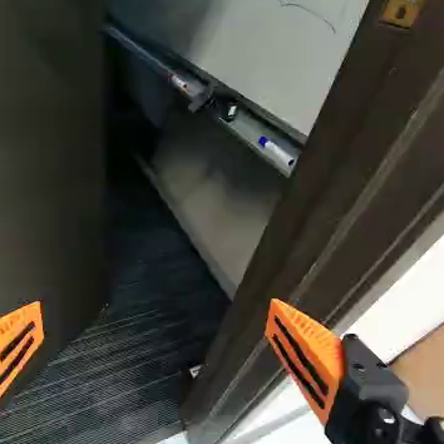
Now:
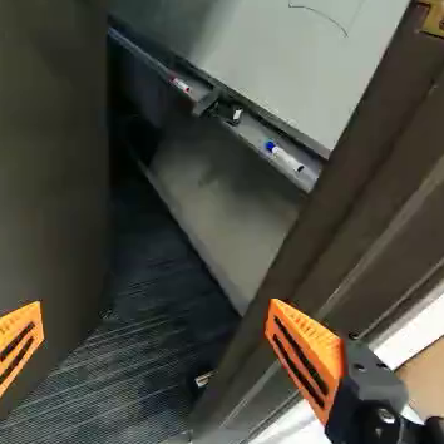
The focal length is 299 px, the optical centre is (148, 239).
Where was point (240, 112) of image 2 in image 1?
[234, 108]
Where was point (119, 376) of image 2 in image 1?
[116, 367]
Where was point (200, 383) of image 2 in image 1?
[194, 373]
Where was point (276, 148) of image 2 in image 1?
[268, 143]
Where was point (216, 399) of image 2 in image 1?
[206, 388]
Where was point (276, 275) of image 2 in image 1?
[260, 259]
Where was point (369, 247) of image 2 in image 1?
[338, 225]
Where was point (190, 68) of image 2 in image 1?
[187, 66]
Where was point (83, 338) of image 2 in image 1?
[81, 329]
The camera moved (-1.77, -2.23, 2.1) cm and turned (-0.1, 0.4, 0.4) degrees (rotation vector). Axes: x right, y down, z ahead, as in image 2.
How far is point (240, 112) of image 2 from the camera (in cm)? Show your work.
Same point in image 1: (234, 108)
Lens distortion: small
With the camera's turn undone = (234, 108) rotated by (0.1, -0.4, -0.4) degrees = (231, 107)
Parallax in x = 231 - 240 = -9 px, too small to triangulate
Depth ~ 84.1 cm
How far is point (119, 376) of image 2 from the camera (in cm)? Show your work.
Same point in image 1: (116, 367)
Lens distortion: small
With the camera's turn undone = (116, 367) rotated by (0.1, -0.4, -0.4) degrees = (115, 367)
Parallax in y = 367 - 376 = -9 px, too small to triangulate
Depth ~ 99.2 cm
